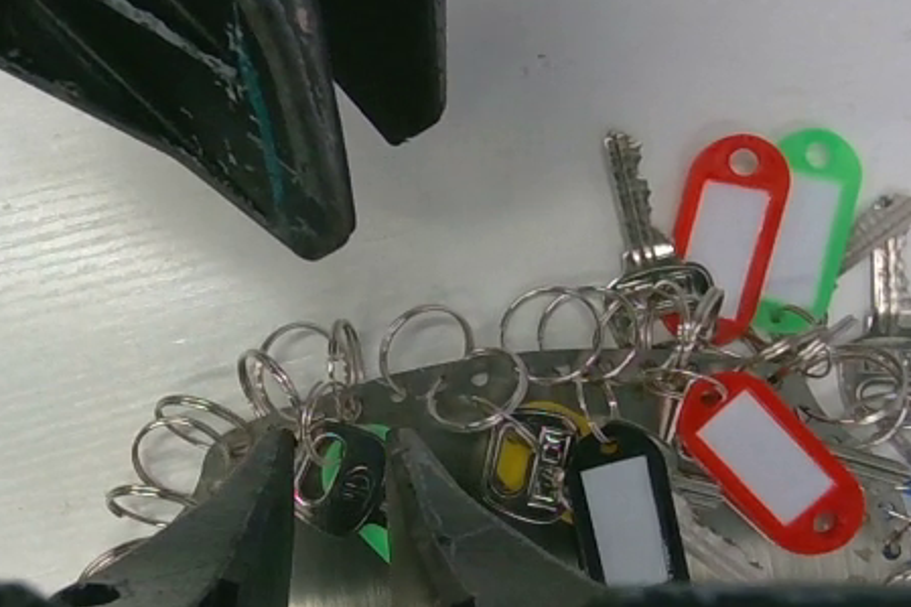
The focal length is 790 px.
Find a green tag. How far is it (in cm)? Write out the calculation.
Position in the image: (808, 248)
Edge pixels: (796, 331), (825, 130)
Span in pixels = √((825 − 796)² + (331 − 130)²) = 203 px
Real span ≈ 4.8 cm
Depth = focal length × real span / span in pixels = 790 × 4.8 / 203 = 18.7 cm
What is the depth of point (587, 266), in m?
0.185
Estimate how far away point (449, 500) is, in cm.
10.6
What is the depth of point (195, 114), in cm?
11.7
